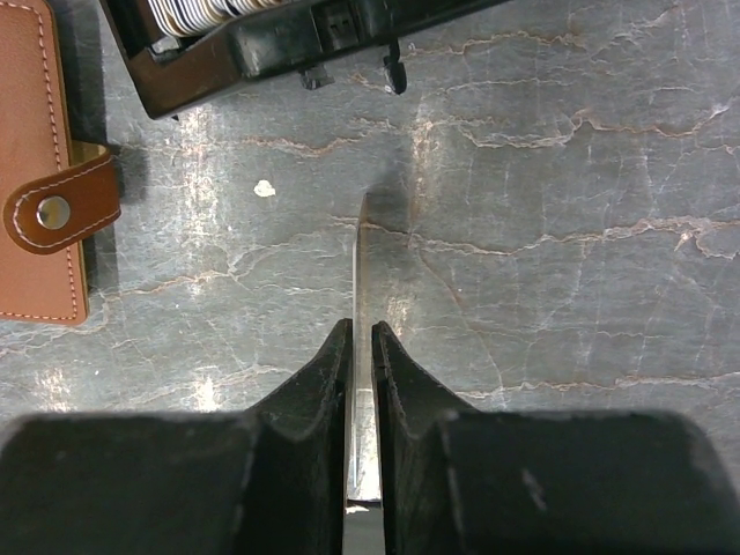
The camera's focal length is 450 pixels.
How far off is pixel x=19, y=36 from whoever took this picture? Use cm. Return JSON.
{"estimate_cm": 12.5}
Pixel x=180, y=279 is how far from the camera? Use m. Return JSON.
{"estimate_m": 0.174}
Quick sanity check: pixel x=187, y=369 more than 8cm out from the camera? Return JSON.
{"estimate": true}
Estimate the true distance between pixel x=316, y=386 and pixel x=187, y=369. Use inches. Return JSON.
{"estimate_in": 4.7}
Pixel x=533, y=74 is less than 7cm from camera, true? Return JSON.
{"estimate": false}
